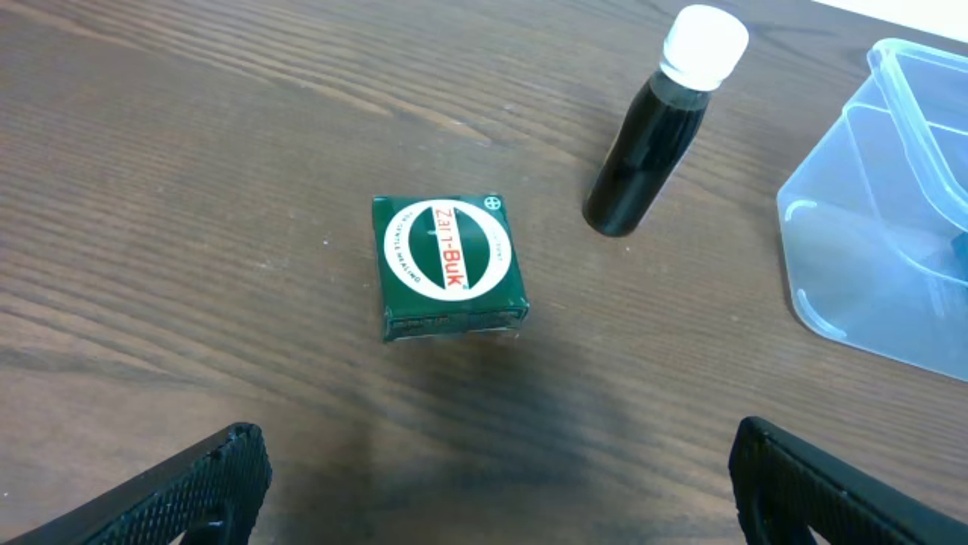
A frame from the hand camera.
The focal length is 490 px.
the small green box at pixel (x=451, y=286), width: Approximately 6.0 centimetres
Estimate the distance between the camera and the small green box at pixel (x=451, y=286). Approximately 20.6 centimetres
